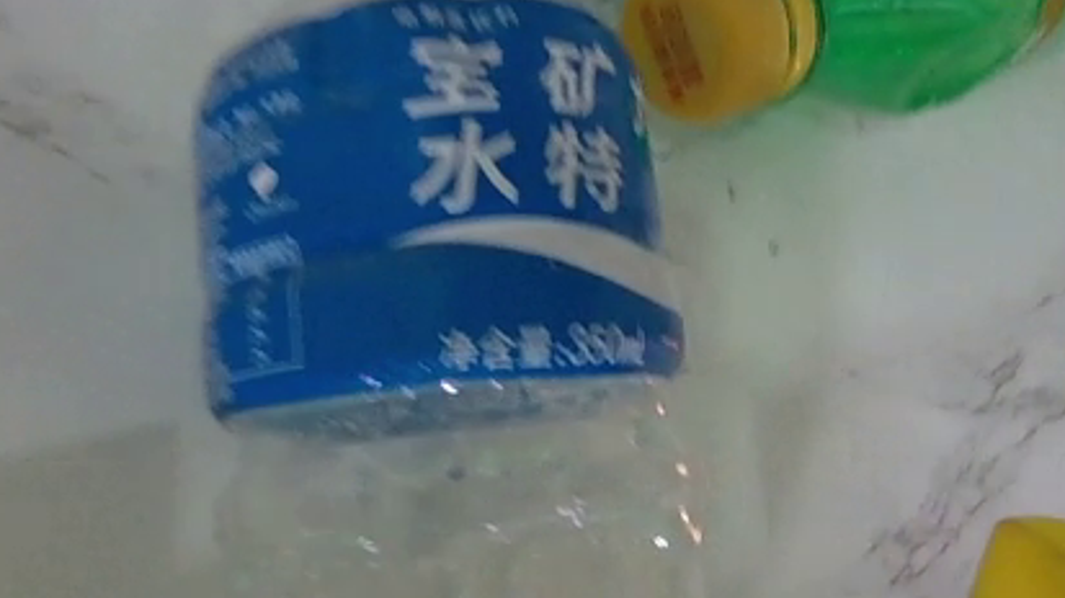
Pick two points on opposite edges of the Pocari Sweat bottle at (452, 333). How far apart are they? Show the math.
True size ~ 5.6 cm
Edge pixels: (210, 355), (677, 314)
Size in pixels = sqrt((677 - 210)**2 + (355 - 314)**2) = 469 px
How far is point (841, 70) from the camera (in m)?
0.183
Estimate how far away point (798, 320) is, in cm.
21.1
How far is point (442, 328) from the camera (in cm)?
10.9
